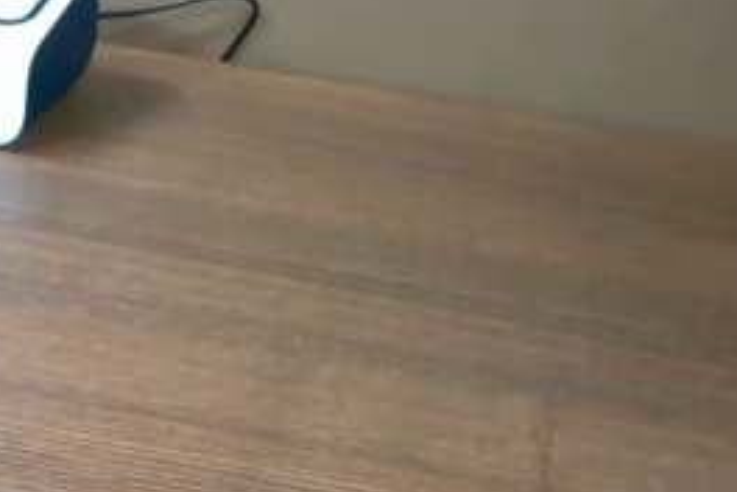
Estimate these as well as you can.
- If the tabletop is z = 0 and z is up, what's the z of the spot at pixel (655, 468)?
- roughly 0.000 m
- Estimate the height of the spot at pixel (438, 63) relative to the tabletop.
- roughly 0.022 m
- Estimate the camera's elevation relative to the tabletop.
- roughly 0.254 m
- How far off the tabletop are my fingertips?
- roughly 0.182 m
